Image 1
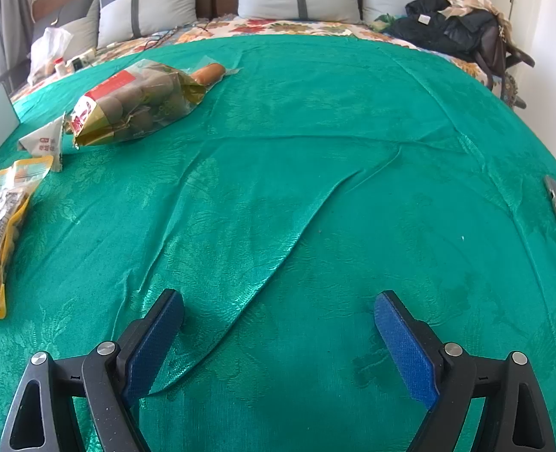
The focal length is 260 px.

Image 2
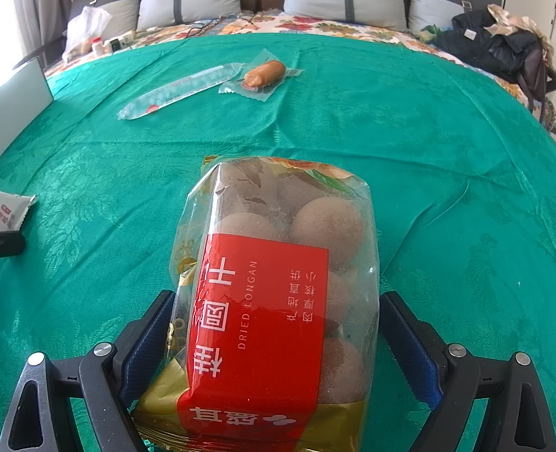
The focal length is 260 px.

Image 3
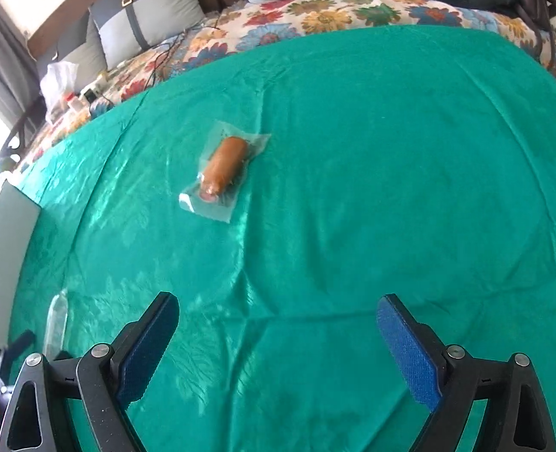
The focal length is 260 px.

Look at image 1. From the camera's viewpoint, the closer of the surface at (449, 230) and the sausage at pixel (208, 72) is the surface at (449, 230).
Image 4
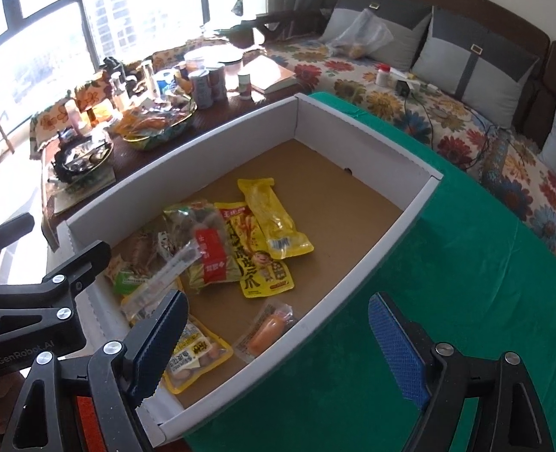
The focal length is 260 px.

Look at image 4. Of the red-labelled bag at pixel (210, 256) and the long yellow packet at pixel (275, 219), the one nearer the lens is the red-labelled bag.
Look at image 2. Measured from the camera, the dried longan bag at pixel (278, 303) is 0.072 m away.
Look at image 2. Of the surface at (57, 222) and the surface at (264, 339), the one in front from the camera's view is the surface at (264, 339).
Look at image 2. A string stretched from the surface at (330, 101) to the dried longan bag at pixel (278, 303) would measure 0.213 m.
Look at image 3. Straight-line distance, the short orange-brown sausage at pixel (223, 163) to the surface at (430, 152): 0.167 m.
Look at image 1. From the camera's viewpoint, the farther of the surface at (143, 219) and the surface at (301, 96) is the surface at (301, 96).
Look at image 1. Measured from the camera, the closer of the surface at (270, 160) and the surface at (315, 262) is the surface at (315, 262).
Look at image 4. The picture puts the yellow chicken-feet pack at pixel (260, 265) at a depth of 0.351 m.
